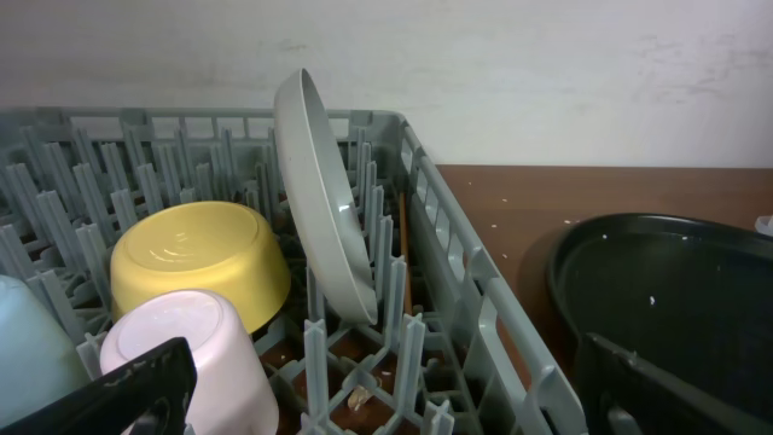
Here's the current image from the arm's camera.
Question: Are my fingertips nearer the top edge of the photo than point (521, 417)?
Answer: yes

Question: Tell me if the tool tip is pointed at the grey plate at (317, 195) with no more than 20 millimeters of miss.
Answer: no

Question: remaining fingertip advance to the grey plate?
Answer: 106 millimeters

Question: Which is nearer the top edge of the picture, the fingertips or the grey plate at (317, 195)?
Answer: the grey plate at (317, 195)

